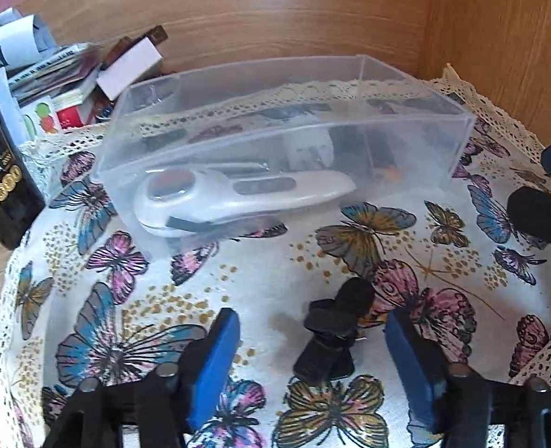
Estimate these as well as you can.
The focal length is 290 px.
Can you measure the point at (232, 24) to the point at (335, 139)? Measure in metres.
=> roughly 0.284 m
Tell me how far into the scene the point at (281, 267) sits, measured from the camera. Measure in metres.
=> roughly 0.166 m
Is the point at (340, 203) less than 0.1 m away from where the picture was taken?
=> no
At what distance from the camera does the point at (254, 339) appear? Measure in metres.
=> roughly 0.137 m
